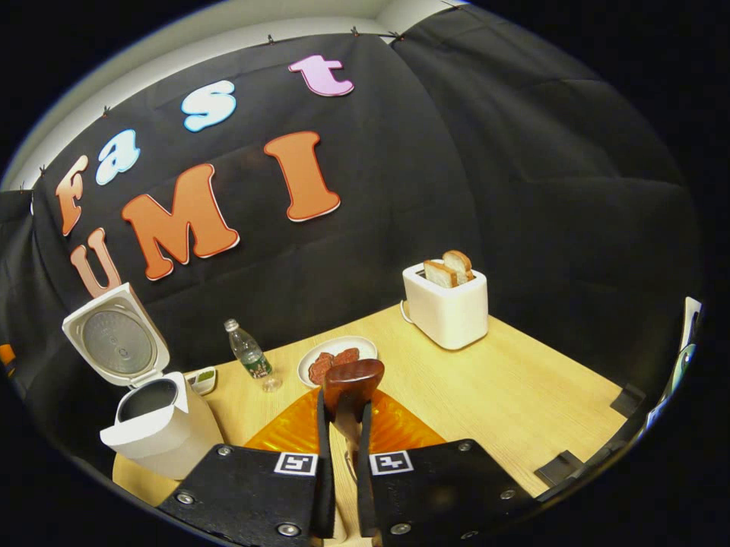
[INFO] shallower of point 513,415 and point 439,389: Point 513,415.
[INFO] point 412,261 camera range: 817mm.
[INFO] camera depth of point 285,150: 606mm.
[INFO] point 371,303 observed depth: 816mm.
